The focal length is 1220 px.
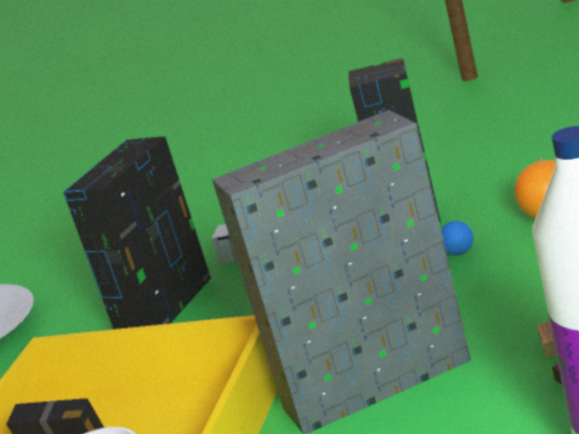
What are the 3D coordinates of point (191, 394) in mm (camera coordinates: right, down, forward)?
(-111, 200, 1370)

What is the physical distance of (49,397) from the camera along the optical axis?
4.721 feet

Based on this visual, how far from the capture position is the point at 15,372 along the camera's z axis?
137.7cm

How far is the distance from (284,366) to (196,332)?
0.185 meters

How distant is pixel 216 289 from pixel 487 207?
1.221 ft

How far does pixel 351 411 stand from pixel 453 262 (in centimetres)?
31.6

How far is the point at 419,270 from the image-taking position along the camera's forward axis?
123.4cm

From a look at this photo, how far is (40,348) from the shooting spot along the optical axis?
1.432 metres

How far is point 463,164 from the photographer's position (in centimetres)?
176.6

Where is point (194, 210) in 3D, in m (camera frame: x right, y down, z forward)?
(-0.146, -0.010, 1.872)

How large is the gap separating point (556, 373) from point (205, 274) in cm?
56.3

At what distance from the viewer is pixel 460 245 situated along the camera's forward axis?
1.491 metres

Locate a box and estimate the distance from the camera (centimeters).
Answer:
(345, 268), 120.3 centimeters

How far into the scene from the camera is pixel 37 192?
7.023ft

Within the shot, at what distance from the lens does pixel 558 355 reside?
1043 mm
